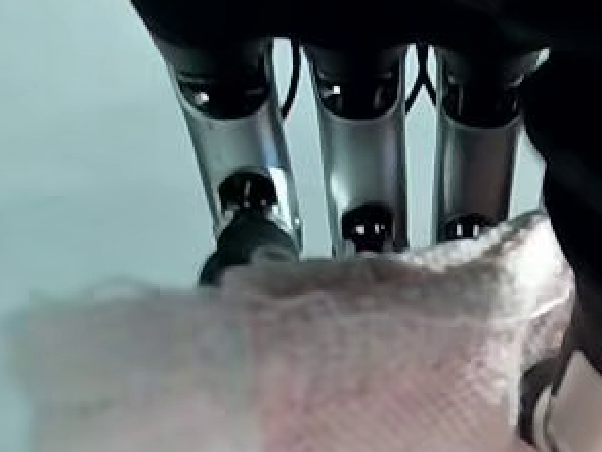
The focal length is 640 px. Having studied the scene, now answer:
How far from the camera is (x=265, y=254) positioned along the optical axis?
0.495 feet

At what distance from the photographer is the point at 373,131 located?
0.485 ft

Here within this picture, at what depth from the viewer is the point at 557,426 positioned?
109 mm

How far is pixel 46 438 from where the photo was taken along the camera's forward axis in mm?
183

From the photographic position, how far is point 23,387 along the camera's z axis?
218 mm

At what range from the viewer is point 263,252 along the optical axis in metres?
0.151

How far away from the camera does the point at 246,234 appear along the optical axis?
0.500 ft

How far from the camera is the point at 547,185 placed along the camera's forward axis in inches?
3.17

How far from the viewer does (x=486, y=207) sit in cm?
15.6
